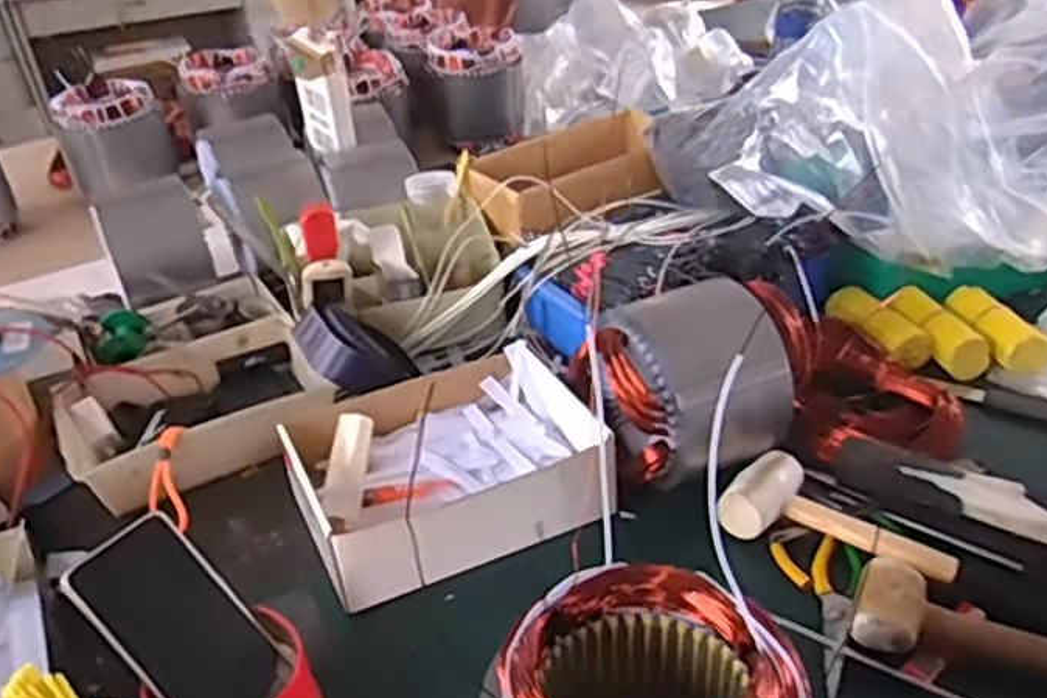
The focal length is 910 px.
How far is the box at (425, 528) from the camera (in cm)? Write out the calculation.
Endpoints: (306, 526), (594, 415)
Physical size ≈ 26.1 cm
Size in the image = √((594 − 306)² + (526 − 415)²) = 309 px
Depth = focal length × physical size / size in the image = 910 × 26.1 / 309 = 76.9 cm
